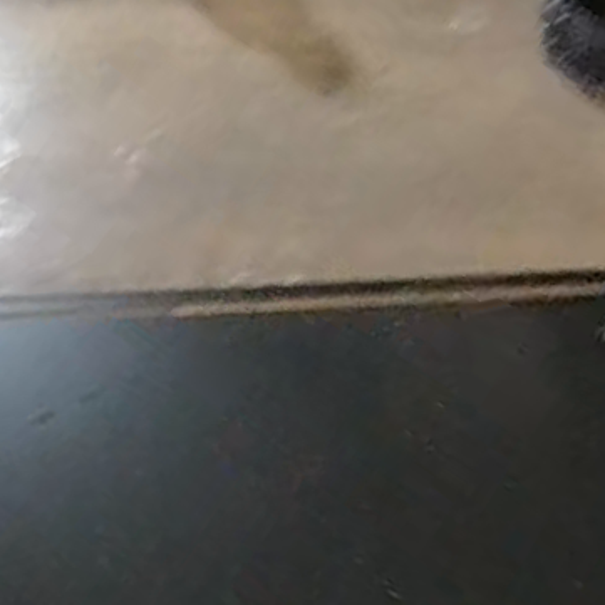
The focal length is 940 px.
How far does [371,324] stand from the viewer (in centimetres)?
50.9

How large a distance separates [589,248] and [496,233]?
2.01 inches

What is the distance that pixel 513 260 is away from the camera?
55.2 centimetres

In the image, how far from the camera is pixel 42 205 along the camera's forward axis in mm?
534

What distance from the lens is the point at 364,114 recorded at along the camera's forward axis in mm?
588

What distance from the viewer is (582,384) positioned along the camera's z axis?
51.8 cm

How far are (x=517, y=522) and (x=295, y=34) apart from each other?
1.059 feet

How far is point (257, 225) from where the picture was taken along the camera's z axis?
0.538 meters

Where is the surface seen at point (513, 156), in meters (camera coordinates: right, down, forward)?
(0.126, -0.089, 0.580)

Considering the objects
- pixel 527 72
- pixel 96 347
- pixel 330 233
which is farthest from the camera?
pixel 527 72

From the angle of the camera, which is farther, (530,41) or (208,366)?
(530,41)

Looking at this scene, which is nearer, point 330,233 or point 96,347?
point 96,347

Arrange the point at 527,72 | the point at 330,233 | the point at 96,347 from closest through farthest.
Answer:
1. the point at 96,347
2. the point at 330,233
3. the point at 527,72

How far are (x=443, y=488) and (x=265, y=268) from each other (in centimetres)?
14.7

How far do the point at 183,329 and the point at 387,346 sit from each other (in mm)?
108

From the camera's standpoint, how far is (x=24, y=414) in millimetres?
464

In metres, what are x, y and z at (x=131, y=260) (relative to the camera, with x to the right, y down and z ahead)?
(-0.095, -0.023, 0.517)

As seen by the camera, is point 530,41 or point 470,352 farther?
point 530,41

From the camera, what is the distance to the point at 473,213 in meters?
0.562

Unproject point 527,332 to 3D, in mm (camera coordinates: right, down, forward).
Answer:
(117, 14, 521)

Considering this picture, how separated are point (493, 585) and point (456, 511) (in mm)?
39

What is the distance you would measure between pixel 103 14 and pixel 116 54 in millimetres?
40

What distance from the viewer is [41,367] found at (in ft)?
1.564
